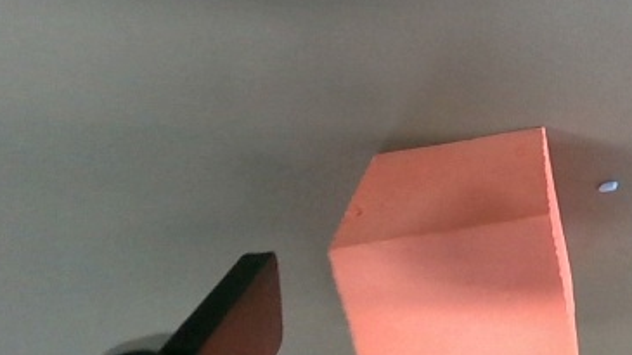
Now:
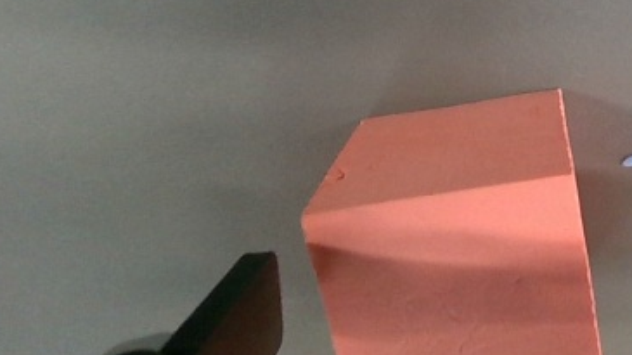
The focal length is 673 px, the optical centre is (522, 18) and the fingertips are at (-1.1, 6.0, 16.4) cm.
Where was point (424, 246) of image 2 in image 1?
[429, 274]
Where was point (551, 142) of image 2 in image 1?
[534, 182]
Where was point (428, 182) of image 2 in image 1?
[432, 220]
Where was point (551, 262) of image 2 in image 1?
[535, 284]
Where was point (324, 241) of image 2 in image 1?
[347, 270]
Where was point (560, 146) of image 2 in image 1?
[541, 186]
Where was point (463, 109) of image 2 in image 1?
[460, 147]
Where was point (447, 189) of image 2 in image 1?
[447, 227]
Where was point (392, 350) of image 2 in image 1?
out of view
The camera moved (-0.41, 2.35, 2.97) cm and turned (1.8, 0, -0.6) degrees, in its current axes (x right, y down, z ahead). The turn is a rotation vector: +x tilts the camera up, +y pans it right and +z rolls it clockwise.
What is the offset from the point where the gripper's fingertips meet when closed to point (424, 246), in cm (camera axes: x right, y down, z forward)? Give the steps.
In image 1: (429, 274)
Lens distortion: small
With the camera's turn undone = (429, 274) rotated by (-1.8, 0, 0.6) degrees = (425, 297)
Parallax in y = 297 - 246 = 51 px
Pixels from centre = 297 - 18 = 279 px
Depth = (focal length * move down - pixels from centre * move ahead) / parallax = (673 * 2.35 - 279 * 2.97) / 51 = (1581.55 - 828.63) / 51 = 752.92 / 51 = 14.8 cm
Right of the camera = (x - centre x) * depth / focal length = (424 - 522) * 14.8 / 673 = -2.2 cm
Down from the camera = (y - centre y) * depth / focal length = (246 - 18) * 14.8 / 673 = 5.0 cm
From the fingertips = (right, down, depth) - fingertips = (-2.2, 5.0, 14.8) - (-1.1, 6.0, 16.4) = (-1.1, -1.0, -1.6) cm
Would closing now pinch that exact spot? maybe
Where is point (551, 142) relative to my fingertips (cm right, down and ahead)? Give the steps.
In image 1: (534, 182)
Lens distortion: small
With the camera's turn undone = (534, 182) rotated by (-1.8, 0, 0.6) degrees = (532, 205)
Parallax in y = 205 - 142 = 63 px
Pixels from centre = 205 - 18 = 187 px
Depth = (focal length * move down - pixels from centre * move ahead) / parallax = (673 * 2.35 - 187 * 2.97) / 63 = (1581.55 - 555.39) / 63 = 1026.16 / 63 = 16.3 cm
Right of the camera = (x - centre x) * depth / focal length = (551 - 522) * 16.3 / 673 = 0.7 cm
Down from the camera = (y - centre y) * depth / focal length = (142 - 18) * 16.3 / 673 = 3.0 cm
From the fingertips = (right, down, depth) - fingertips = (0.7, 3.0, 16.3) - (-1.1, 6.0, 16.4) = (1.8, -3.0, -0.1) cm
Would closing now pinch that exact spot? no
